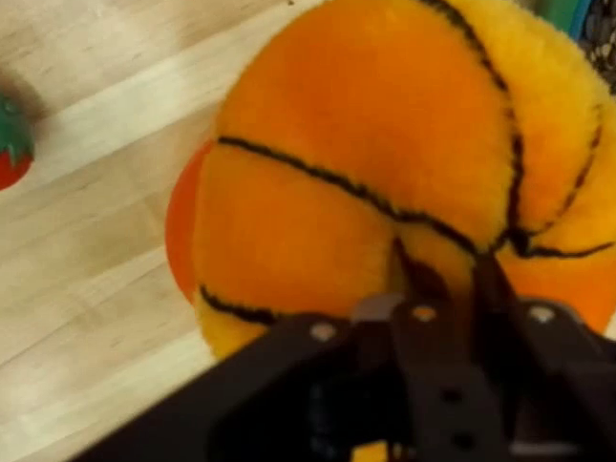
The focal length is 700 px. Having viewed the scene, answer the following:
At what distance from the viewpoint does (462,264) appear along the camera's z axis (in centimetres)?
15.6

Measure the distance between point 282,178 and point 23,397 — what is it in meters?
0.26

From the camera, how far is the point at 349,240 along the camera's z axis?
0.16m

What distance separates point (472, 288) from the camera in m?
0.15

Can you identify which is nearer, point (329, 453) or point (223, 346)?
point (329, 453)

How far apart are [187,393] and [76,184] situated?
0.758ft

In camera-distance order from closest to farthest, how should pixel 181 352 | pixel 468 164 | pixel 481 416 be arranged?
pixel 481 416
pixel 468 164
pixel 181 352

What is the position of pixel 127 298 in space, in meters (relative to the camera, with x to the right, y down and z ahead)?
(-0.088, 0.033, 0.345)

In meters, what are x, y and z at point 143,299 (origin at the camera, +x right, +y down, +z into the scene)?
(-0.081, 0.033, 0.347)

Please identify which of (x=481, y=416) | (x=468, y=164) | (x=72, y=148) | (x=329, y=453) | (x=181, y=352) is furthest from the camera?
(x=181, y=352)

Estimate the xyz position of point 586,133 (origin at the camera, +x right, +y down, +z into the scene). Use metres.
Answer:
(0.066, -0.023, 0.163)

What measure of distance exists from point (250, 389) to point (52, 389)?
29.3cm

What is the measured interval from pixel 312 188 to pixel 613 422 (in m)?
0.09

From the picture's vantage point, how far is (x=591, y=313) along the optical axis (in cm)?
16.8

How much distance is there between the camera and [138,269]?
338mm

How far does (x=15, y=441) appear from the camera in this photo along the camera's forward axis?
375mm

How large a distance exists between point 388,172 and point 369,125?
0.01 m

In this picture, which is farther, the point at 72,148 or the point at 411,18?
the point at 72,148

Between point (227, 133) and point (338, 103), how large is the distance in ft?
0.10

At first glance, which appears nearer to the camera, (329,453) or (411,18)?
(329,453)

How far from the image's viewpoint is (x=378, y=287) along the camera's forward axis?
0.531ft

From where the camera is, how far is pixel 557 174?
0.16 metres

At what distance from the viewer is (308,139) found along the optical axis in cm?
17.0
